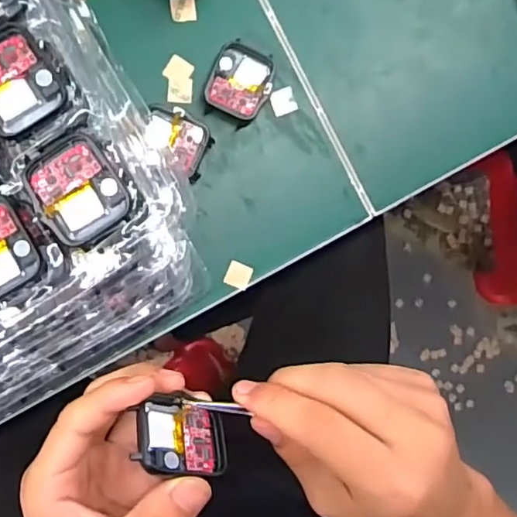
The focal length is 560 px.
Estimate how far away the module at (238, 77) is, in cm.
35.3
